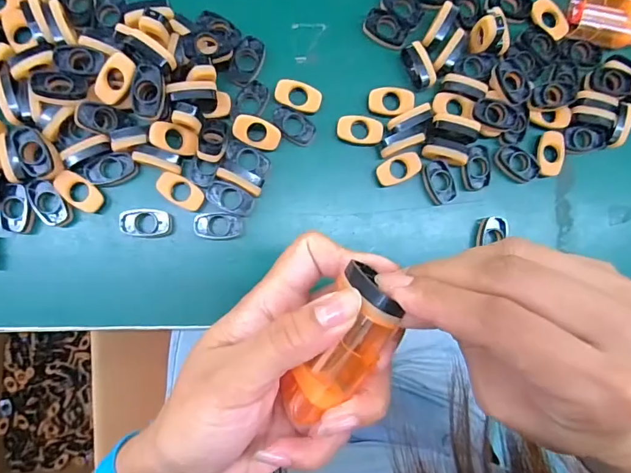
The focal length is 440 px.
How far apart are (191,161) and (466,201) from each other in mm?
202

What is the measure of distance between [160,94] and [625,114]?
1.078 ft

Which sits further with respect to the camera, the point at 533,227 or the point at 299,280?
the point at 533,227

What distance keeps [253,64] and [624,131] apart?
10.74 inches

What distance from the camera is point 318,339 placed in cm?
16.0

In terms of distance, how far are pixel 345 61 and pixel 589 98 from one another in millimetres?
183

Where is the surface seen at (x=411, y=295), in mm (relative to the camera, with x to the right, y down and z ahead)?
(34, 21, 156)

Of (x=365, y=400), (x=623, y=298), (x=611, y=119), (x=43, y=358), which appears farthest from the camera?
(x=43, y=358)

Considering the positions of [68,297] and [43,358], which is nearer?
[68,297]

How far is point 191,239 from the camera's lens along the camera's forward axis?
1.038 feet

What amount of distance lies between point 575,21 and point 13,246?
1.410ft

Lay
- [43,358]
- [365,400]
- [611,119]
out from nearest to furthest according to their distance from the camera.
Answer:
1. [365,400]
2. [611,119]
3. [43,358]

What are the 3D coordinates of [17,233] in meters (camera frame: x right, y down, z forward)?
(-0.202, -0.001, 0.302)

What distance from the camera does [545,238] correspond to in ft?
1.11

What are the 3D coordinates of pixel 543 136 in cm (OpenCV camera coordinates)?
(17.0, -7.4, 33.5)

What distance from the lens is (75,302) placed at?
307 millimetres

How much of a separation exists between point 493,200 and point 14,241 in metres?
0.34

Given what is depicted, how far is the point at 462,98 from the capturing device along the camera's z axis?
32.8 centimetres

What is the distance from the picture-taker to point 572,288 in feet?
0.47

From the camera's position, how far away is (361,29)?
0.34 meters

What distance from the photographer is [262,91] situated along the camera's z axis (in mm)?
319

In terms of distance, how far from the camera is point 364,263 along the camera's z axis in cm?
18.7

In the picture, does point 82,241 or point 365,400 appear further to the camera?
point 82,241
